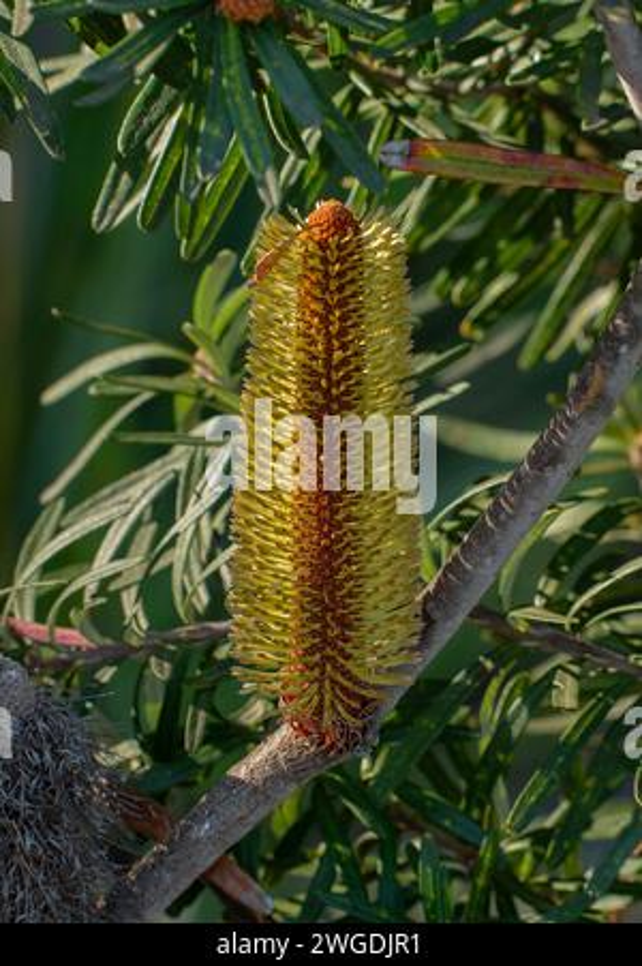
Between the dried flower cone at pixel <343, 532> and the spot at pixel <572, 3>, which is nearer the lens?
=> The dried flower cone at pixel <343, 532>.
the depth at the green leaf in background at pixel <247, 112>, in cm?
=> ~82 centimetres.
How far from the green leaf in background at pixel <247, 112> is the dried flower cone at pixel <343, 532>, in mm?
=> ~135 millimetres.
